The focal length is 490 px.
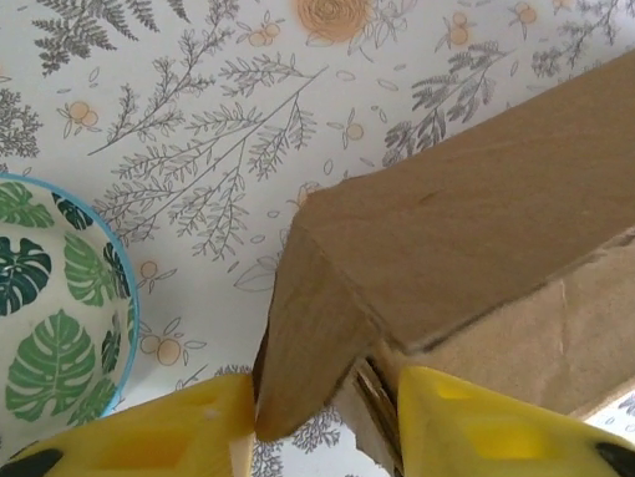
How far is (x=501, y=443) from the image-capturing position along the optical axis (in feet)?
0.224

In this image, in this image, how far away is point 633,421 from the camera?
0.853 feet

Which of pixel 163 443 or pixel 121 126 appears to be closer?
pixel 163 443

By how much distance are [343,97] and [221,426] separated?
0.747 ft

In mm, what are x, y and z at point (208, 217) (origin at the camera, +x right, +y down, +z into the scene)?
(-57, -11, 255)

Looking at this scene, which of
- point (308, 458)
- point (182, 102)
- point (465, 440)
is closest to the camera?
point (465, 440)

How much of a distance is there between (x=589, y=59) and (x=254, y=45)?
0.203m

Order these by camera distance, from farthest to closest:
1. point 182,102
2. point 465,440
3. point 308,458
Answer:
point 182,102 → point 308,458 → point 465,440

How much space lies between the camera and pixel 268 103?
267 millimetres

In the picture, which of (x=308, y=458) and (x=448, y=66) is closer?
(x=308, y=458)

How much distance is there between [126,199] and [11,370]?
95 mm

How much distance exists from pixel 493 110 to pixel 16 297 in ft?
0.886

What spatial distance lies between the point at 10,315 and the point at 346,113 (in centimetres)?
19.7

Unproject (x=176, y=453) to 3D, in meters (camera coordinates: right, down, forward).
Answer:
(-0.020, 0.031, 0.070)

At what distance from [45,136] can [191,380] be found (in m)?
0.149

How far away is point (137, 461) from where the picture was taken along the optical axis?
0.069 m

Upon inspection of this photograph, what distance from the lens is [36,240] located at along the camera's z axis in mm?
229

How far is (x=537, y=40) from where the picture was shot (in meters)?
0.288

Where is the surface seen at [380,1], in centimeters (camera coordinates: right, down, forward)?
(3.8, -14.1, 28.3)

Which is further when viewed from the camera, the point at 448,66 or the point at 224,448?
the point at 448,66

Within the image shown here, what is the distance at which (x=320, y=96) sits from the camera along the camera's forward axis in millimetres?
270

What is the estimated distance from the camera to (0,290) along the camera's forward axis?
229 millimetres

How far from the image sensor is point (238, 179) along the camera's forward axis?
25.9 cm
